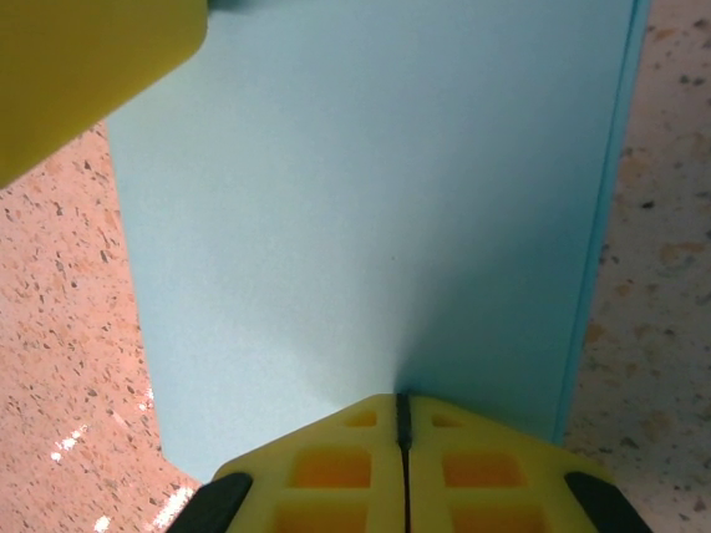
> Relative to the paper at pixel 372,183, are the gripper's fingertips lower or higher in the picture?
Lower.
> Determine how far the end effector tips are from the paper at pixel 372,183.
4.6 centimeters.
